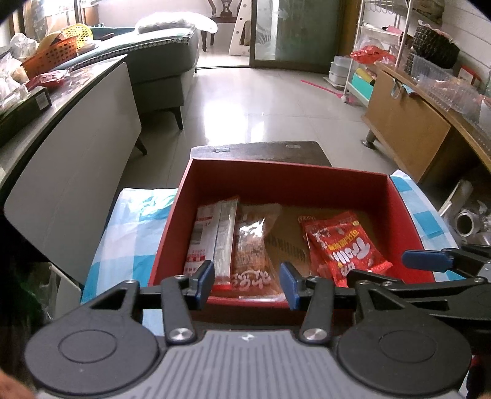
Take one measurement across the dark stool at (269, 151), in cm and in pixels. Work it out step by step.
True size ≈ 27.7 cm
Edge pixels: (191, 149), (325, 154)
Size in the image = sqrt((325 - 191)^2 + (154 - 149)^2) = 134 px
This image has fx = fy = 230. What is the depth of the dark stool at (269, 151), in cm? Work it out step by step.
Depth = focal length * true size / size in the image = 230 * 27.7 / 134 = 47.5 cm
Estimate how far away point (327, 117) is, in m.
1.061
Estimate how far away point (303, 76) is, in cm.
147.4
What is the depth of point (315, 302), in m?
0.079
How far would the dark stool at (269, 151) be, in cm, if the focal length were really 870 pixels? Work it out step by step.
Depth = focal length * true size / size in the image = 870 * 27.7 / 134 = 179.8 cm
